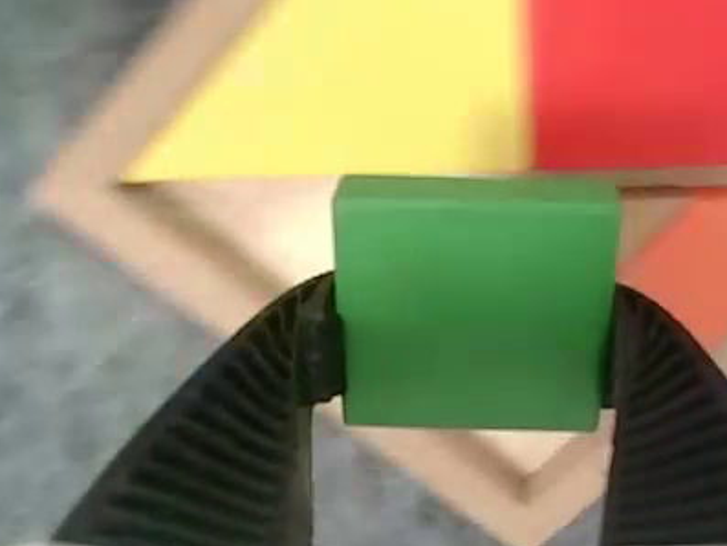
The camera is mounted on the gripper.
Q1. Which direction, right or left, would the yellow triangle at (x=381, y=65) need to go to end up on the other side of the red triangle at (x=665, y=65) as seen by the camera?
A. right
B. left
A1. A

Q2. If a gradient fades the image to black at its top edge, which of the green square or the red triangle at (x=665, y=65) would be dimmed more?
A. the red triangle
B. the green square
A2. A

Q3. If a vertical line is drawn on the image halfway between the green square and the red triangle at (x=665, y=65), is the green square to its left or right?
A. right
B. left
A3. B

Q4. To spot the green square near the end of an edge-to-edge sweep of the photo, should the sweep begin at the right or left edge?
A. right
B. left
A4. B

Q5. Trimming the image from the top edge downward, which of the green square or the yellow triangle at (x=381, y=65) stays visible longer?
A. the yellow triangle
B. the green square
A5. B

